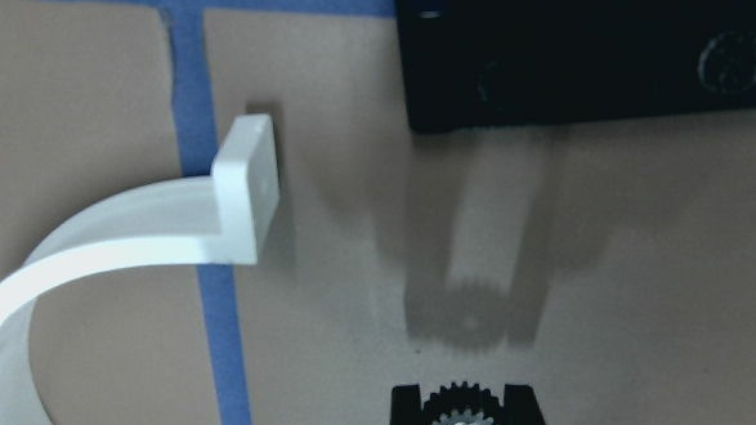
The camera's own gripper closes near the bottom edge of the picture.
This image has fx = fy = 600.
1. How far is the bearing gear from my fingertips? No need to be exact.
Something like 1 centimetre.
